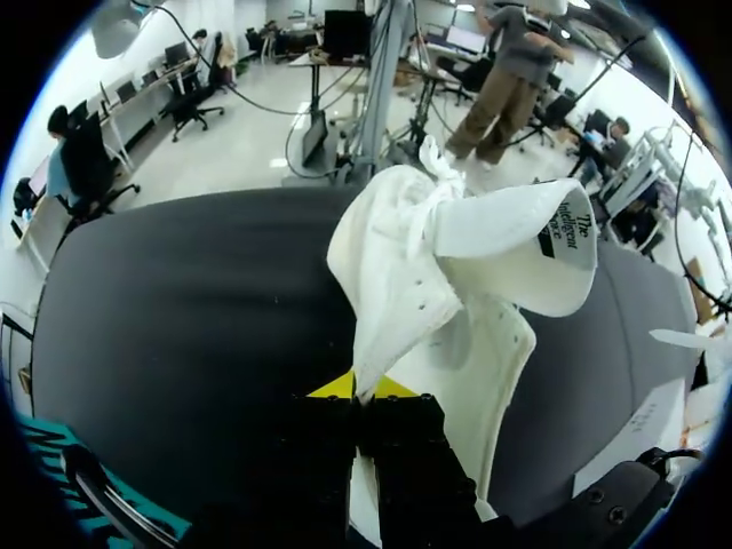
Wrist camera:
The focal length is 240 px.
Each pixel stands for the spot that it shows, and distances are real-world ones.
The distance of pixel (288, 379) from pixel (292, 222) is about sixteen centimetres.
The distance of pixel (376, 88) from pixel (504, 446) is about ninety-four centimetres.
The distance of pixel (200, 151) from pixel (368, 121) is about one hundred seventy-two centimetres.
